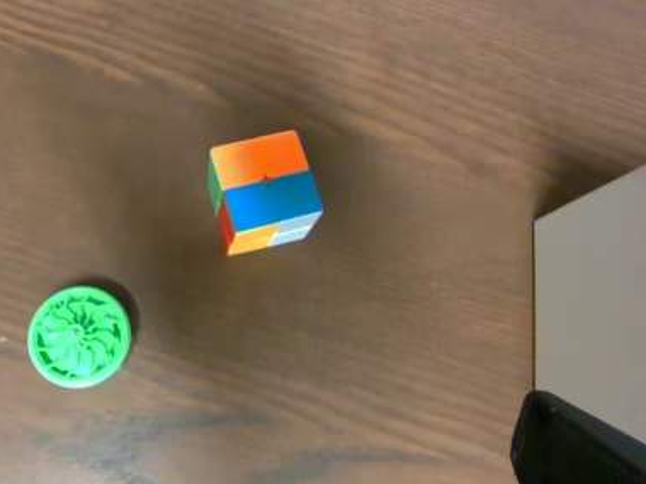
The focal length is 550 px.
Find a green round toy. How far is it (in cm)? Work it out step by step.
Location: (79, 332)
Edge pixels: (42, 375), (117, 300)
Span in pixels = sqrt((117 - 42)**2 + (375 - 300)**2) = 106 px
Physical span ~ 5.2 cm
Depth = focal length * physical span / span in pixels = 550 * 5.2 / 106 = 27.0 cm
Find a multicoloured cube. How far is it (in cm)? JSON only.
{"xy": [267, 206], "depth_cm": 28.8}
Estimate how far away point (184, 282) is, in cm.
32.1
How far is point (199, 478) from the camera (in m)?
0.291
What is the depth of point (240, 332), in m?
0.316
